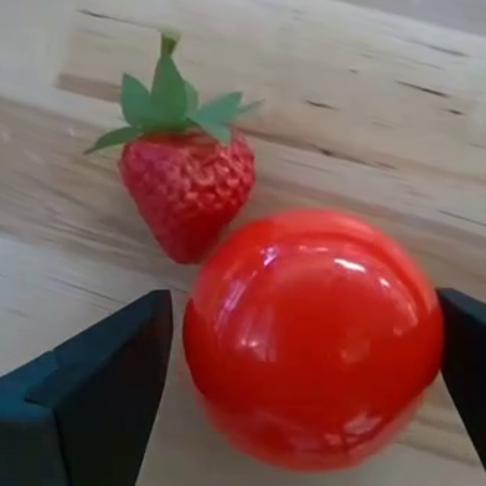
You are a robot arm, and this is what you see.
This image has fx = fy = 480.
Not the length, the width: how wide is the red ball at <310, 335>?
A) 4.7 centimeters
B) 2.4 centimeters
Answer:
A) 4.7 centimeters
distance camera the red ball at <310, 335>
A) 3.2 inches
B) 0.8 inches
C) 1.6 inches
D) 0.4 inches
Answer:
A) 3.2 inches
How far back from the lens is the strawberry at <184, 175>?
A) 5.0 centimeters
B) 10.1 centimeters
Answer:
B) 10.1 centimeters
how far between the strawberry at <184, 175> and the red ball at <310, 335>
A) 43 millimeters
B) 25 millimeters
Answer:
A) 43 millimeters
